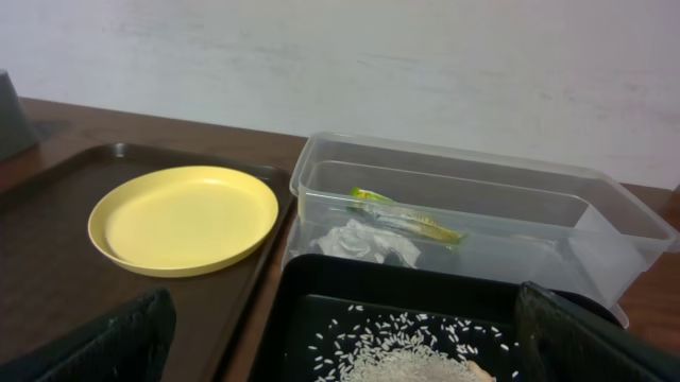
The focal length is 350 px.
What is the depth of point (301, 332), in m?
0.278
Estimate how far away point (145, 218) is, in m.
0.370
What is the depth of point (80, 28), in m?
0.560
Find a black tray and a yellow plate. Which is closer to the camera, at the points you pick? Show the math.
Black tray: pixel (65, 285), depth ≈ 29.0 cm
Yellow plate: pixel (185, 219), depth ≈ 37.8 cm
Comparison: 29.0 < 37.8
Answer: black tray
